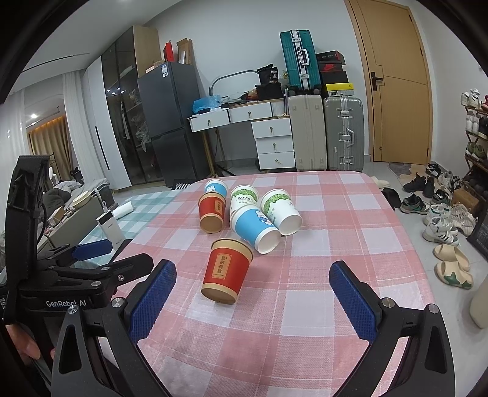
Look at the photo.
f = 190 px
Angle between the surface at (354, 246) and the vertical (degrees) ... 90 degrees
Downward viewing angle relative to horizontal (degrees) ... 26 degrees
